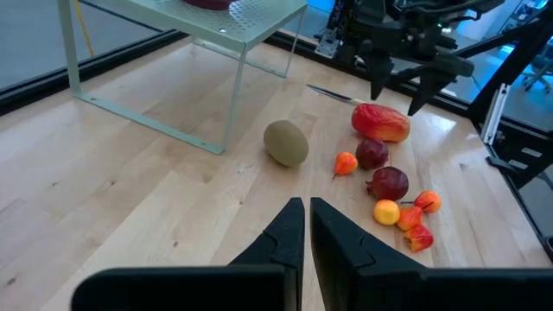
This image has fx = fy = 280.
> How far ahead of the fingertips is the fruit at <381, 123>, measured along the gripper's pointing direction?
about 367 millimetres
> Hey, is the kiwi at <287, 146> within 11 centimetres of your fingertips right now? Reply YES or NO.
NO
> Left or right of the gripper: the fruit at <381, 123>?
right
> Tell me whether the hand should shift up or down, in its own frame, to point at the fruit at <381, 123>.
down
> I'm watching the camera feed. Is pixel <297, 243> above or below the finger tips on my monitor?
below
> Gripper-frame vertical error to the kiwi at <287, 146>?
down: 56 millimetres
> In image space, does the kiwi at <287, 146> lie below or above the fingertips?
above
